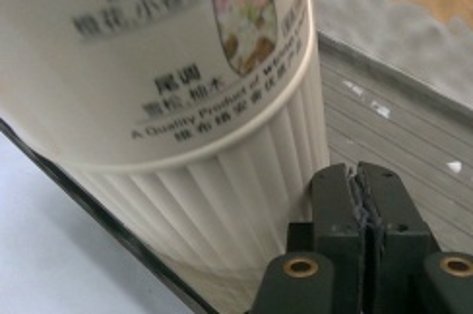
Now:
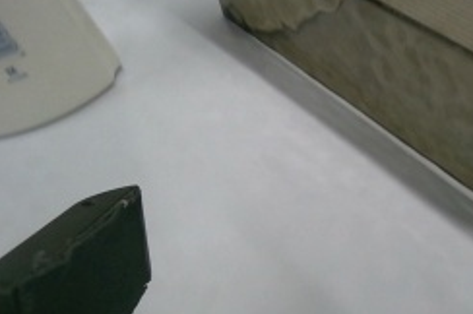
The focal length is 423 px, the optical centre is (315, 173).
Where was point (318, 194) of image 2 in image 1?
out of view
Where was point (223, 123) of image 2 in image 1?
out of view
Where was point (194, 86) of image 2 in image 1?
out of view
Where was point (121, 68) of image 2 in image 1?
out of view
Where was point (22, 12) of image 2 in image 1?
out of view
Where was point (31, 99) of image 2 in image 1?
out of view
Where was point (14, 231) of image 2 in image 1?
out of view
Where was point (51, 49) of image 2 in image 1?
out of view
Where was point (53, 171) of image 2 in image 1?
out of view
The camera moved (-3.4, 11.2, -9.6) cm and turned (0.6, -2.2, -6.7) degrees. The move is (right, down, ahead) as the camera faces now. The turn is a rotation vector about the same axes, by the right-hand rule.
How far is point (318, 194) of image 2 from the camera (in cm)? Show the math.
Same point in image 1: out of view, so can't triangulate
Estimated depth ≈ 21.9 cm
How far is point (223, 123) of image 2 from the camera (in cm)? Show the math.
Same point in image 1: out of view, so can't triangulate
Estimated depth ≈ 24.9 cm
